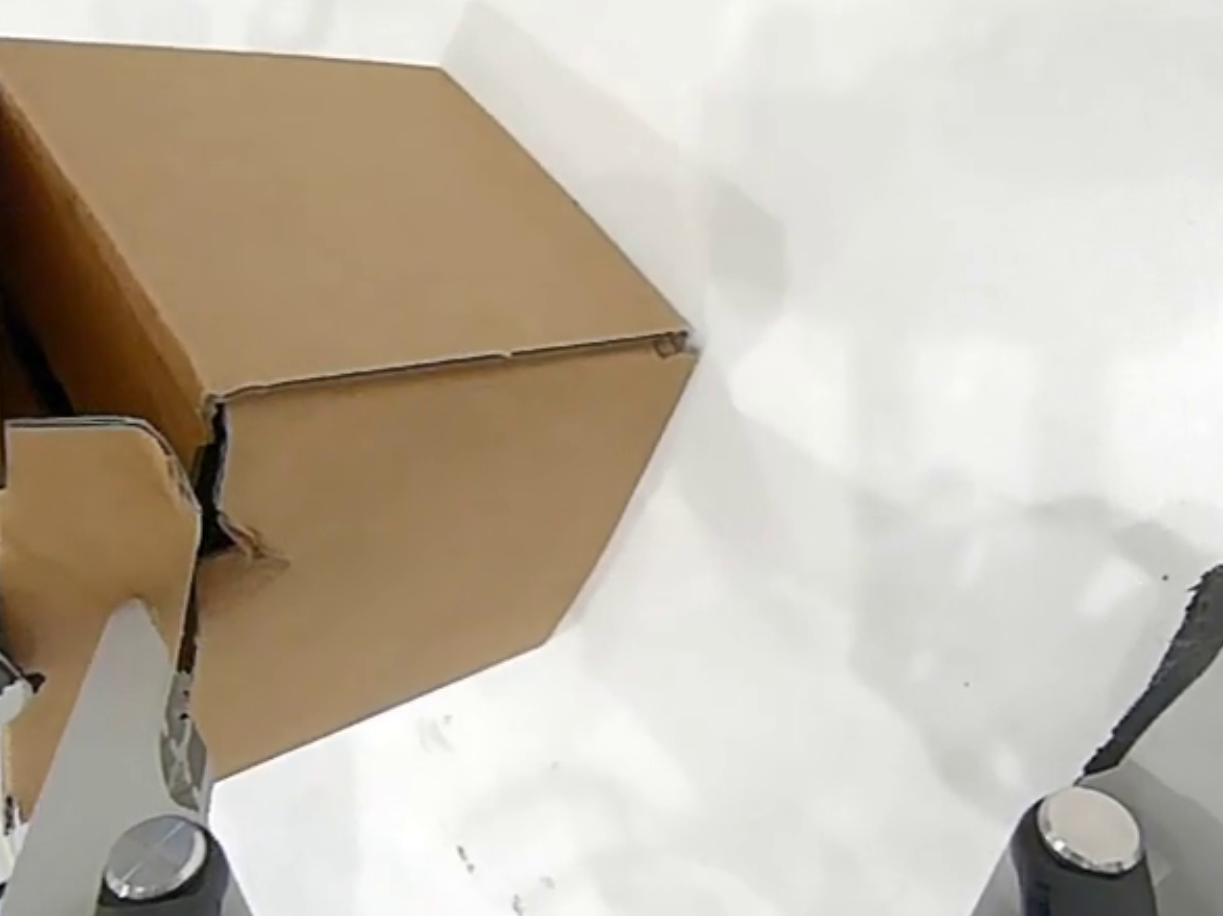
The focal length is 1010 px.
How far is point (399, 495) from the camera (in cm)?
13.5
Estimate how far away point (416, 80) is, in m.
0.175
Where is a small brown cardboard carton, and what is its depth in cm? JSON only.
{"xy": [314, 364], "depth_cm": 11.2}
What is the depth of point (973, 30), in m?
0.118
